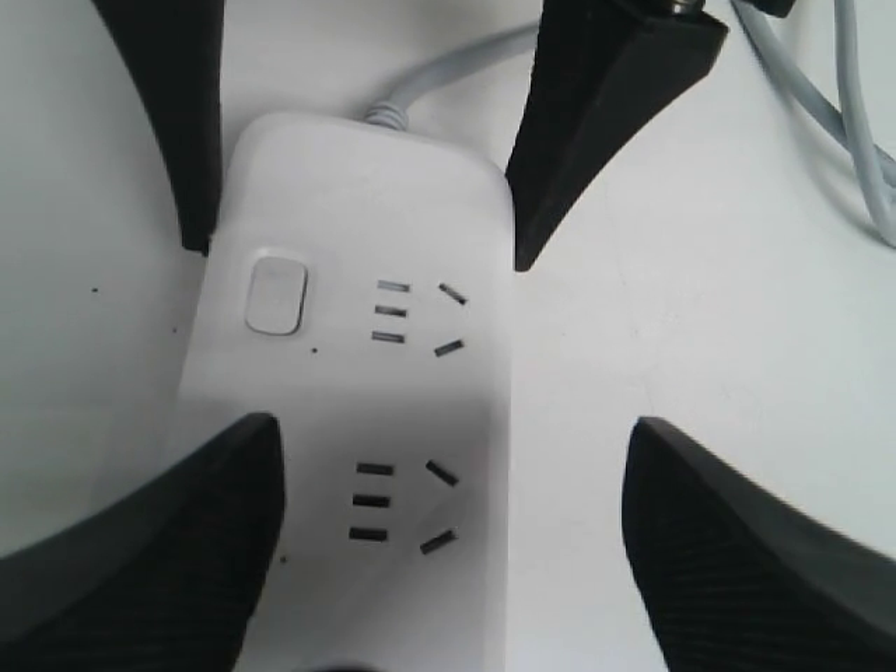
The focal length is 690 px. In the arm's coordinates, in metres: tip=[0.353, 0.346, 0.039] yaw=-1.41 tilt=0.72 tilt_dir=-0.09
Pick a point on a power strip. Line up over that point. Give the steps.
Power strip: at (353, 315)
Going straight down, the gripper lands at: (428, 506)
Gap right in the picture ≈ -0.018 m
Gap up in the picture ≈ 0.039 m
Picture right, in the arm's axes = (cos(yaw), sin(yaw)) = (cos(-1.41), sin(-1.41)) = (0.160, -0.987)
Picture up, in the arm's axes = (-sin(yaw), cos(yaw)) = (0.987, 0.160)
Move = gap right * picture right + gap up * picture up = -0.018 * (0.160, -0.987) + 0.039 * (0.987, 0.160) = (0.036, 0.024) m
New position = tip + move = (0.353, 0.346) + (0.036, 0.024) = (0.389, 0.370) m
Distance to move = sqrt(0.036^2 + 0.024^2) = 0.043 m
Lined up before moving (within 0.02 m)? 0.043 >= 0.02, so no
